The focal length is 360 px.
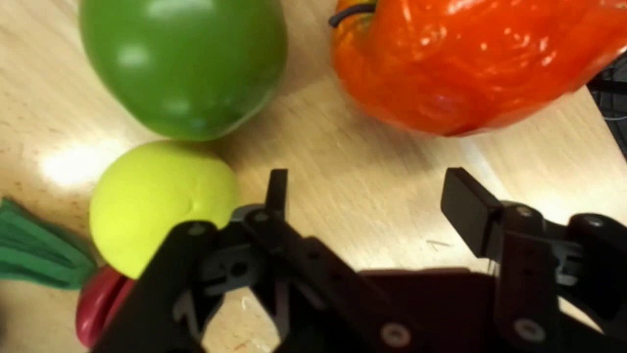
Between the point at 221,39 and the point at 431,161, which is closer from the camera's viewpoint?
the point at 221,39

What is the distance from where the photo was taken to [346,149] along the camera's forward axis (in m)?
0.17

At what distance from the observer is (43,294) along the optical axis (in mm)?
211

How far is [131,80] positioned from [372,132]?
0.10 m

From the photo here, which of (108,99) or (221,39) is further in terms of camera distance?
(108,99)

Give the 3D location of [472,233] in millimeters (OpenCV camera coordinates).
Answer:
(58, 20, 133)

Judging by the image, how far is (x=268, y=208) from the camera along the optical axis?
12.1 centimetres

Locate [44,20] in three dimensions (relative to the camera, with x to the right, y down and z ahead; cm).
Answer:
(-12.6, -7.4, 16.9)

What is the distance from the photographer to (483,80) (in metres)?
0.10

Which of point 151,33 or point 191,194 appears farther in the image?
point 191,194

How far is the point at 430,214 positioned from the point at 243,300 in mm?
112

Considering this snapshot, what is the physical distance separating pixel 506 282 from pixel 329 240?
0.376 ft

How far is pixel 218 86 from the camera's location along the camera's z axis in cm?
12.0

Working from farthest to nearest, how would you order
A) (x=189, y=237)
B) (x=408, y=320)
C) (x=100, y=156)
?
(x=100, y=156)
(x=189, y=237)
(x=408, y=320)

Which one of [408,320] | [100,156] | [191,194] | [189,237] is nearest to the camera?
[408,320]

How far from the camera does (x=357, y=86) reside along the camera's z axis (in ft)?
0.41

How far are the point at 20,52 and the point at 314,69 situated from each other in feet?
0.47

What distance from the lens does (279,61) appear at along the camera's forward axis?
0.13 metres

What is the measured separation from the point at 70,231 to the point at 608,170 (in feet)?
0.90

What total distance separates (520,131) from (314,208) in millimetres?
104

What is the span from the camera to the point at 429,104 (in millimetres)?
114

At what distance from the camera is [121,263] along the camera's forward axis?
0.465ft

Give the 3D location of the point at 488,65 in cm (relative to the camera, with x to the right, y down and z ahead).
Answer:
(4.9, -3.1, 10.0)
